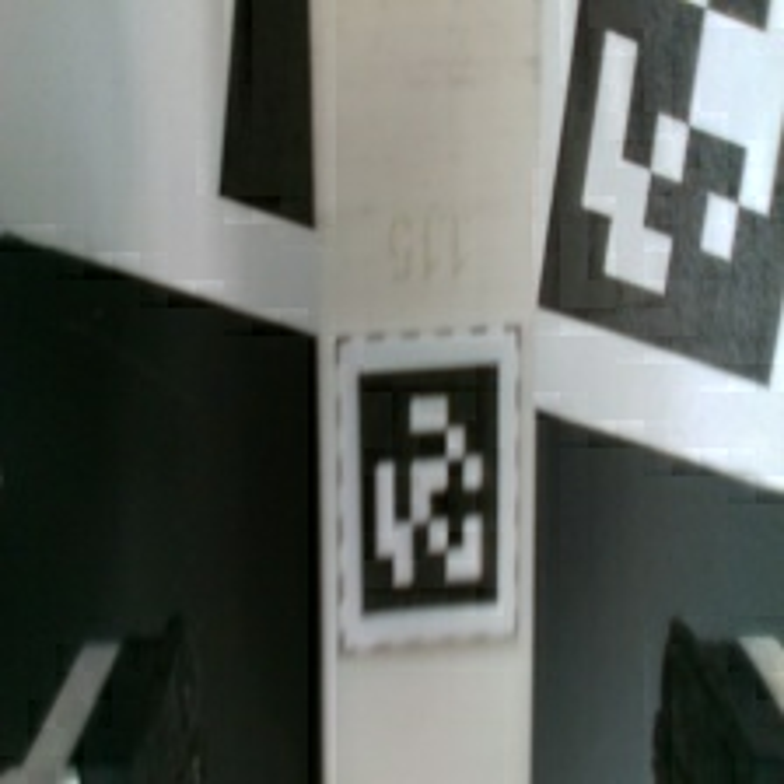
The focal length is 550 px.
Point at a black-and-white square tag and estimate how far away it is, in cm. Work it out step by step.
Location: (428, 425)
Edges: (342, 491), (517, 488)
Span in the image = √((517 - 342)² + (491 - 488)²) = 175 px
Physical span ≈ 2.3 cm
Distance from the camera = focal length × physical span / span in the image = 550 × 2.3 / 175 = 7.2 cm
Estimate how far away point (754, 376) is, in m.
0.112
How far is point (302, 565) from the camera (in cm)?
11.1
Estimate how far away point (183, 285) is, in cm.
10.3
